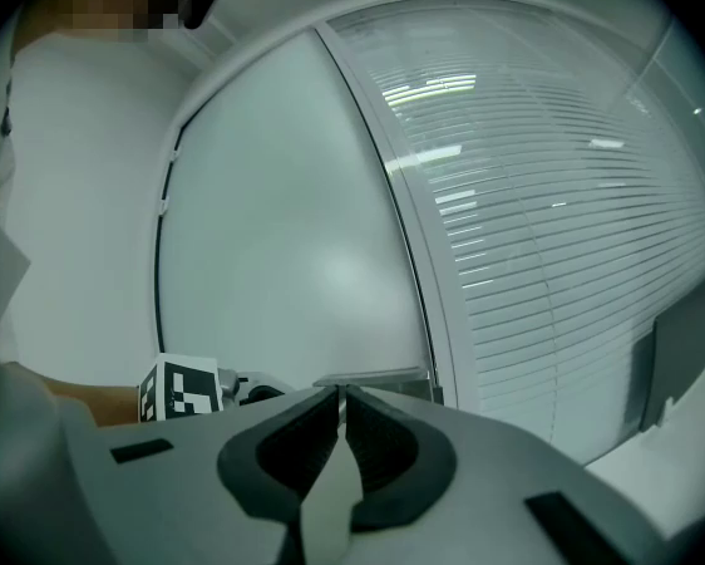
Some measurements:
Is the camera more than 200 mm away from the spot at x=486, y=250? yep
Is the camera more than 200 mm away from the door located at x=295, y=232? yep
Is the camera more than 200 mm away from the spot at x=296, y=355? yep
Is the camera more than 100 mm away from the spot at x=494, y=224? yep
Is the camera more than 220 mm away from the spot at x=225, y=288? yep
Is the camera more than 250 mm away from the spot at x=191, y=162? yep
